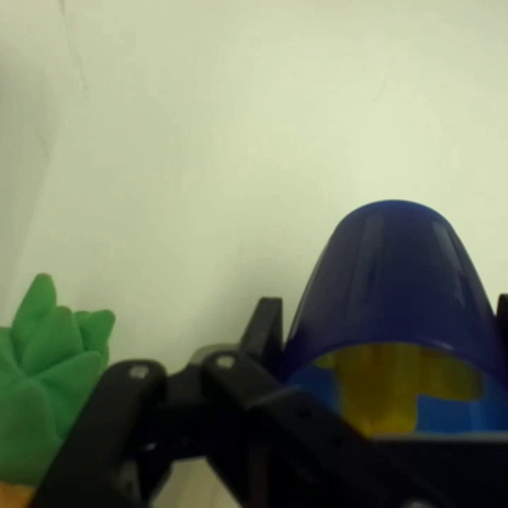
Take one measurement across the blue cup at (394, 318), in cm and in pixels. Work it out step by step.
Physical size ≈ 5.7 cm
Edge pixels: (295, 318), (494, 318)
Apparent size = 494 − 295 = 199 px
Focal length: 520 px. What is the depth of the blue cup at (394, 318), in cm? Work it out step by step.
Depth = focal length × physical size / apparent size = 520 × 5.7 / 199 = 14.9 cm
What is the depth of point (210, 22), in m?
0.290
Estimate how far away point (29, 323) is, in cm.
20.6
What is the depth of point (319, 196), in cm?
28.1
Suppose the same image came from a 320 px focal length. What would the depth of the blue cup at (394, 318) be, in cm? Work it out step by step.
Depth = focal length × physical size / apparent size = 320 × 5.7 / 199 = 9.2 cm
